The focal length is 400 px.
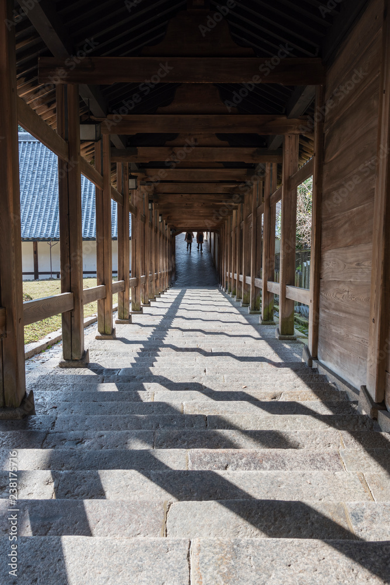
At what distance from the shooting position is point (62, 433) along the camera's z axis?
7.61 feet

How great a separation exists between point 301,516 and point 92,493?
2.83 ft

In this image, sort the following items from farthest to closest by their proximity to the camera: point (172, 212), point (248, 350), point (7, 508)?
1. point (172, 212)
2. point (248, 350)
3. point (7, 508)

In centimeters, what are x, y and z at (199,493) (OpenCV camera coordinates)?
(2, 84, 166)

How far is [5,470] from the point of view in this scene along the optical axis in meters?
1.90

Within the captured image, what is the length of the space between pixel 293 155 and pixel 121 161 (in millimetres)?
2691

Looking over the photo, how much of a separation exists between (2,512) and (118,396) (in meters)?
1.59

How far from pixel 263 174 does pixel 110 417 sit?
20.2 feet

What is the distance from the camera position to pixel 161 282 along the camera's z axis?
50.2ft

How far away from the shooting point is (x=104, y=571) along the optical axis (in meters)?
1.18

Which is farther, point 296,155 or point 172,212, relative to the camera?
point 172,212

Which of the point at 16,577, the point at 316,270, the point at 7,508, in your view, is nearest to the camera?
the point at 16,577

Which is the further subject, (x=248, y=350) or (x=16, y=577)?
(x=248, y=350)

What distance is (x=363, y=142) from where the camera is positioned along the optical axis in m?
2.76

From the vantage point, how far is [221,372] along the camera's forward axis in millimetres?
3764

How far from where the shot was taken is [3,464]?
1.99 m

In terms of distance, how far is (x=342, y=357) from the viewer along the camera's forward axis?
10.5 feet

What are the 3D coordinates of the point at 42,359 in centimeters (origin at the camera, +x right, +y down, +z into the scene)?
(-179, 79, 464)

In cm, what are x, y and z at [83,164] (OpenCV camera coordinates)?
(-119, -138, 424)

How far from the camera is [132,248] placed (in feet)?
29.1

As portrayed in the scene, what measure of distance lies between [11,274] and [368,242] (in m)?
2.36

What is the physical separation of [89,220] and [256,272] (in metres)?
14.6

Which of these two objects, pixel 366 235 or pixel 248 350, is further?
pixel 248 350
